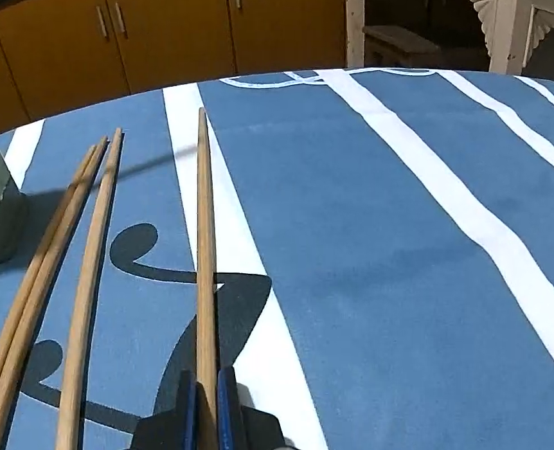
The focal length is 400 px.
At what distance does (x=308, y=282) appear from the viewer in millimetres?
163

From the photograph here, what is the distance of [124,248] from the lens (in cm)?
17.8

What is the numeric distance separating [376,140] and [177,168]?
0.127 metres

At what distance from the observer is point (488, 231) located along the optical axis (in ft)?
0.618

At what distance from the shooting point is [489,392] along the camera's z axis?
12.3cm

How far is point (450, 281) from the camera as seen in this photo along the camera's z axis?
16.4 centimetres

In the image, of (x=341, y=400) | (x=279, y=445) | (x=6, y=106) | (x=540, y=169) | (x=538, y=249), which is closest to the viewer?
(x=279, y=445)

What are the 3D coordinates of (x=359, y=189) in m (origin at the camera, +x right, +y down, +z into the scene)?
(0.045, -0.020, 0.211)

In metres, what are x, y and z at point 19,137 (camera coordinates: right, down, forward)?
(-0.210, -0.082, 0.277)

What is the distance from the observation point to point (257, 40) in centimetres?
130.7

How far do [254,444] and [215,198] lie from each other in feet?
0.471

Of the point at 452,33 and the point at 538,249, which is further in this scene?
the point at 452,33

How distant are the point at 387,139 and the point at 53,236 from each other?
0.210m

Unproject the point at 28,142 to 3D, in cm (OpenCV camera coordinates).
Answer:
(-19.4, -7.4, 26.9)

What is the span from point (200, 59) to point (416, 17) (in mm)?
841

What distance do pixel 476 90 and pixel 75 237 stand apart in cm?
36.7

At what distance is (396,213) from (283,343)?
0.095 m

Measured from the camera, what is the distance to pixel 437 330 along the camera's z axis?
0.144m

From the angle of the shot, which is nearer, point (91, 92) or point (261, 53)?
point (91, 92)

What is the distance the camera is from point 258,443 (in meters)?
0.078

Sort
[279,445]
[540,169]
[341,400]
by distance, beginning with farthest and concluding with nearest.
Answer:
1. [540,169]
2. [341,400]
3. [279,445]

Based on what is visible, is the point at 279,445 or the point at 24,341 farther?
the point at 24,341

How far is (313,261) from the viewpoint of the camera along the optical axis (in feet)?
0.563
